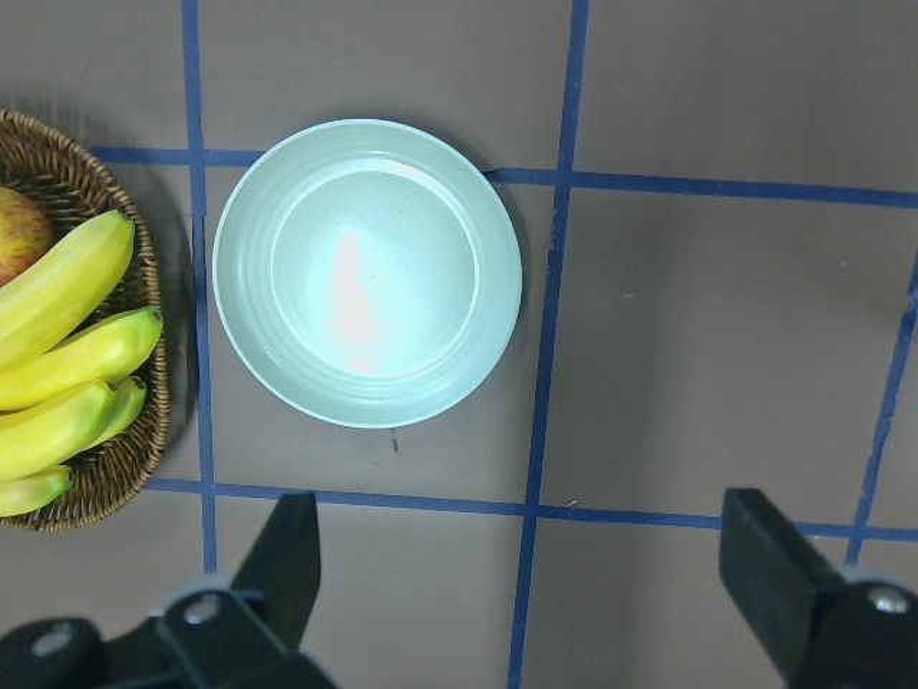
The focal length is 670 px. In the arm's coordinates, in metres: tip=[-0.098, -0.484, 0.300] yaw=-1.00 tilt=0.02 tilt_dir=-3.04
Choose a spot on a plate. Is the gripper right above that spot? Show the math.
Plate: at (367, 272)
Where the gripper would land: (502, 303)
Error right in the picture ≈ -0.089 m
Error up in the picture ≈ 0.020 m
Picture right, in the arm's axes = (cos(yaw), sin(yaw)) = (cos(-1.00), sin(-1.00)) = (0.540, -0.841)
Picture up, in the arm's axes = (-sin(yaw), cos(yaw)) = (0.841, 0.540)
Move = error right × picture right + error up × picture up = -0.089 × (0.540, -0.841) + 0.020 × (0.841, 0.540) = (-0.031, 0.086) m
Goal = tip + move = (-0.098, -0.484) + (-0.031, 0.086) = (-0.129, -0.398) m
Length of the move = √((-0.031)² + 0.086²) = 0.091 m
Lined up (within 0.02 m)? 0.091 ≥ 0.02, so no
